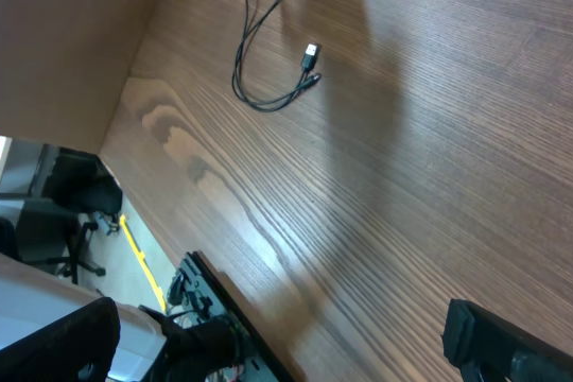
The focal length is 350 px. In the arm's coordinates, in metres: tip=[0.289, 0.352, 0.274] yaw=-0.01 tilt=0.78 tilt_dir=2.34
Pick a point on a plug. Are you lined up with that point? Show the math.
Plug: pixel (310, 56)
Going straight down, the gripper lands at: (458, 250)
Offset right in the image ≈ -0.161 m
Offset up in the image ≈ 0.235 m
Image right, in the arm's axes = (cos(yaw), sin(yaw)) = (cos(-0.01), sin(-0.01)) = (1.000, -0.010)
Image up, in the arm's axes = (-sin(yaw), cos(yaw)) = (0.010, 1.000)
Move = offset right × image right + offset up × image up = -0.161 × (1.000, -0.010) + 0.235 × (0.010, 1.000) = (-0.159, 0.237) m
Goal = tip + move = (0.289, 0.352) + (-0.159, 0.237) = (0.130, 0.589) m
Distance to move = √((-0.159)² + 0.237²) = 0.285 m
Lined up (within 0.02 m)? 0.285 ≥ 0.02, so no
